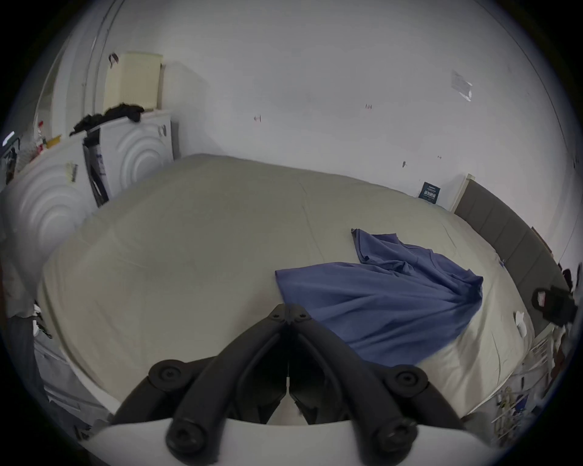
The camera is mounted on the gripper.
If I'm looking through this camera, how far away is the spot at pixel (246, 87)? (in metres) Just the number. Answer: 0.733
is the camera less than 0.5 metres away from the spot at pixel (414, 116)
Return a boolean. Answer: false
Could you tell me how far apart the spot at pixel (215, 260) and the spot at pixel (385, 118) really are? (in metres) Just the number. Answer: 1.088
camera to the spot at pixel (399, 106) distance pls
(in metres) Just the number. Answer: 0.680
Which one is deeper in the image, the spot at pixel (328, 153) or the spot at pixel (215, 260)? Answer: spot at pixel (328, 153)
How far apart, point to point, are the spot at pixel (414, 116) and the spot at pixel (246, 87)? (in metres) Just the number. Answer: 1.002
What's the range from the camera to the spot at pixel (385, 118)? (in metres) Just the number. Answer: 0.746
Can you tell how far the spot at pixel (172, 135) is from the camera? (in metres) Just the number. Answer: 0.918
